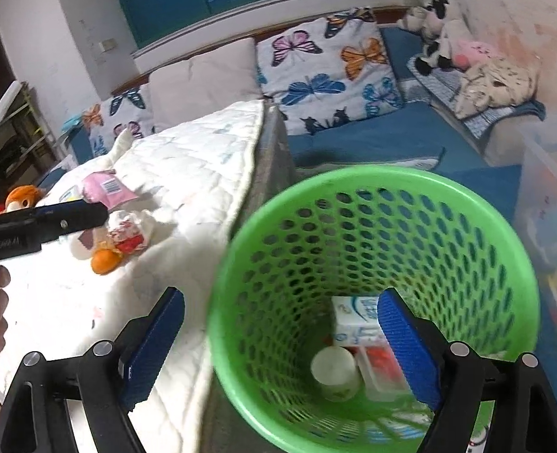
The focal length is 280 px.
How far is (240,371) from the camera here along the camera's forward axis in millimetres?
173

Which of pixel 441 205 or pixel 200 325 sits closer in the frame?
pixel 200 325

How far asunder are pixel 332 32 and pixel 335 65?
14.6 cm

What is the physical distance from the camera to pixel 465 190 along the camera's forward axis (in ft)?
0.72

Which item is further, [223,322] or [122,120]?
[122,120]

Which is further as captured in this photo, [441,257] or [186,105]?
[186,105]

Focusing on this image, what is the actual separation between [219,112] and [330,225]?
1.421 ft

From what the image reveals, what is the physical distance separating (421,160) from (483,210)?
0.62 m

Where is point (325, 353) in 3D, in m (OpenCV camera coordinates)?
(0.056, 0.153, 0.308)

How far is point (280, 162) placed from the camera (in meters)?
0.45

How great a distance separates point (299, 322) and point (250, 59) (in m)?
1.08

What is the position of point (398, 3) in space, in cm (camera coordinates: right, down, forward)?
(80.7, -147.7, 128.7)

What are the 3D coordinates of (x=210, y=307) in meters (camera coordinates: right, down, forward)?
(-0.055, 0.065, 0.213)

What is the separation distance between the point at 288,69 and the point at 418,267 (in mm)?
984

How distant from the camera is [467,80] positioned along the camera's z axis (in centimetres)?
64.2

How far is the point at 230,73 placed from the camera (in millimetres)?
1051

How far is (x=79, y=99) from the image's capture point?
4.527ft

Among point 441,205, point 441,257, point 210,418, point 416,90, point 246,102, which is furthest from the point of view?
point 416,90

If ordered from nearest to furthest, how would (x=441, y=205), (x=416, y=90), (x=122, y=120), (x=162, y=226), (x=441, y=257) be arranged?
(x=441, y=205) → (x=441, y=257) → (x=162, y=226) → (x=416, y=90) → (x=122, y=120)

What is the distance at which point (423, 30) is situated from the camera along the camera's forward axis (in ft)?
2.80

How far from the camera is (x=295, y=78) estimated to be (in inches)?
40.00

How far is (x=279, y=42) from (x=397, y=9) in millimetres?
628

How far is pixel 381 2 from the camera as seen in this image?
1308 millimetres
